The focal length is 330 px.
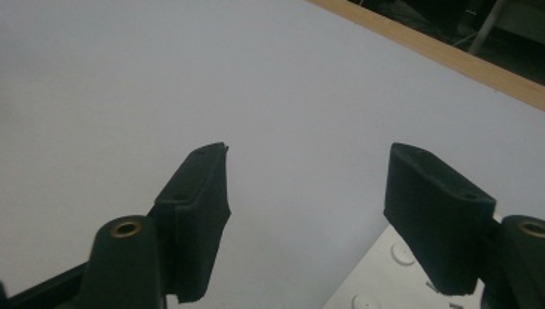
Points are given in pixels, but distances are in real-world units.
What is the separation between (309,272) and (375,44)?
0.319m

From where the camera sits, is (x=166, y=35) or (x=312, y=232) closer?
(x=312, y=232)

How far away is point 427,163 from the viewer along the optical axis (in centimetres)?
8.7

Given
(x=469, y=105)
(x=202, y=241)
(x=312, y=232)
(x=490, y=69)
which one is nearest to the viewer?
(x=202, y=241)

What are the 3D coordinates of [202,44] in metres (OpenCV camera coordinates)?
(-0.085, -0.134, 0.389)

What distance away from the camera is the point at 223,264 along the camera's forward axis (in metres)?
0.212

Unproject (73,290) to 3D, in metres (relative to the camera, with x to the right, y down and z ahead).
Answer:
(-0.037, 0.025, 0.061)

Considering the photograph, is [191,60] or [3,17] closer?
[191,60]

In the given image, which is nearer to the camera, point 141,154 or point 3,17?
point 141,154

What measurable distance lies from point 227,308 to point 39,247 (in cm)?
13.0

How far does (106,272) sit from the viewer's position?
54 millimetres

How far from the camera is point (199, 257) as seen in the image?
0.230 feet

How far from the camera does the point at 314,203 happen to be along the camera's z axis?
248 millimetres

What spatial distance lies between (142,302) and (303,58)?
1.195ft

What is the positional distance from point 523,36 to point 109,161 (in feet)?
5.107

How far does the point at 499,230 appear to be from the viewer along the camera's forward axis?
68mm

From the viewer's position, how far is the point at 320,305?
200 millimetres

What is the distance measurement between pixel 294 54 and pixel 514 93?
25.2 centimetres

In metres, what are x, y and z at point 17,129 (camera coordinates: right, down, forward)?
(-0.221, -0.022, 0.277)

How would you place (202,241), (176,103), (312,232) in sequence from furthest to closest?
(176,103) > (312,232) > (202,241)

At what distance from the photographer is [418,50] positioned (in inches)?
16.33

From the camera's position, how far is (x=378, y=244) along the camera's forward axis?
7.65 inches

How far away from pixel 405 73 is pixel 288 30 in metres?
0.159
